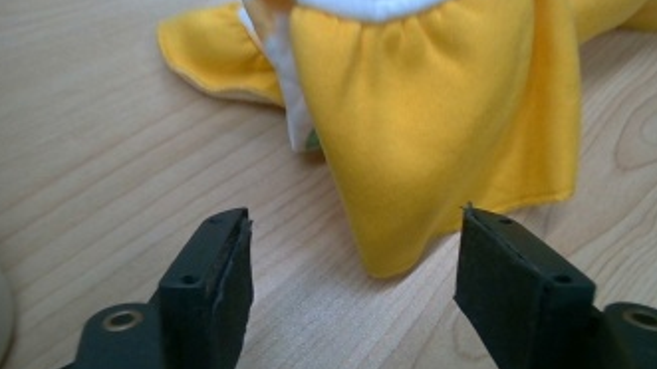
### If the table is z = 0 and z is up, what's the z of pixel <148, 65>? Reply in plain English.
Measured up from the table, pixel <148, 65> is at 0.000 m.

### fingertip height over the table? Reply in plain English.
The fingertips are 0.027 m off the table.

